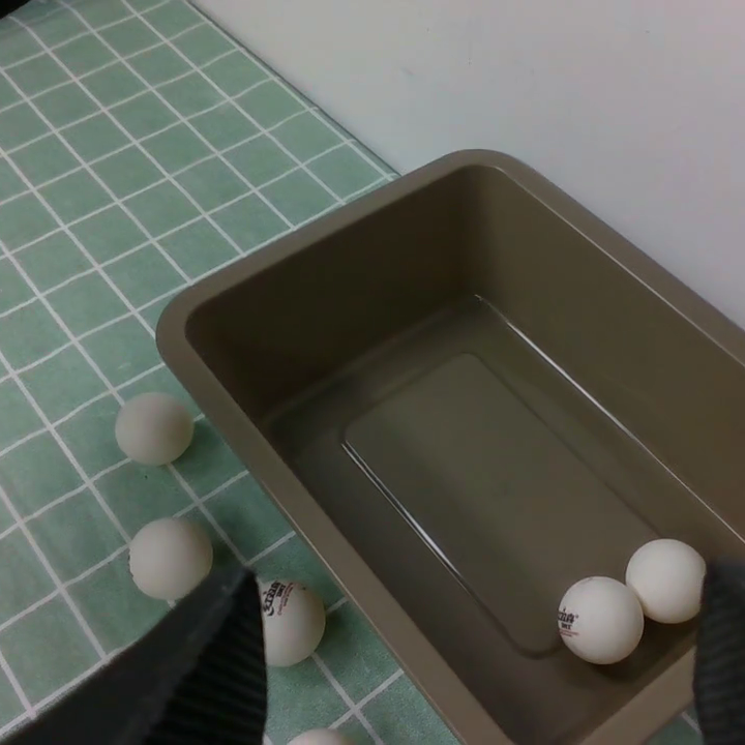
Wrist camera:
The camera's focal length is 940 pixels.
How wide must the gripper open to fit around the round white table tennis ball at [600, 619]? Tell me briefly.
roughly 40 mm

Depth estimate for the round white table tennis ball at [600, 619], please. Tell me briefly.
431 mm, roughly.

